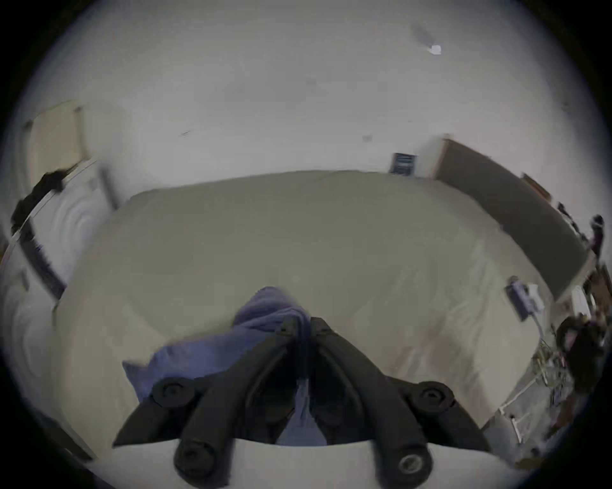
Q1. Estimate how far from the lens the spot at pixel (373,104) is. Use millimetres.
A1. 730 millimetres.

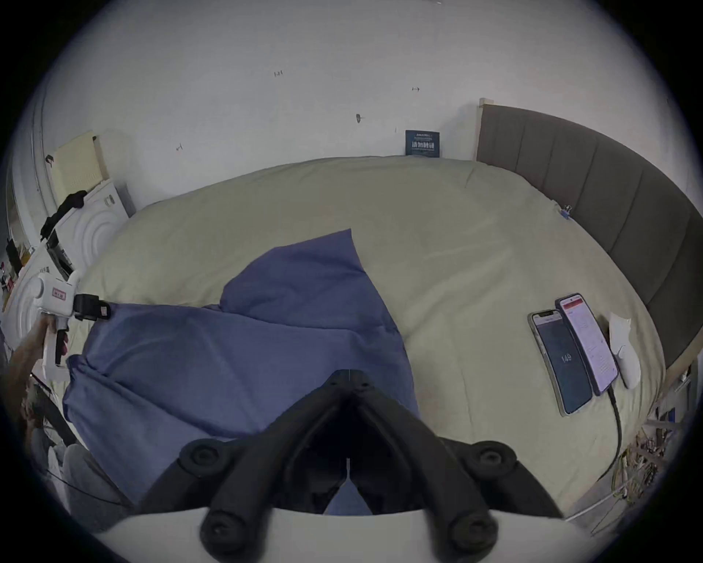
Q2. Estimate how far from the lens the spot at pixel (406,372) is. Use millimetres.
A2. 171 millimetres.

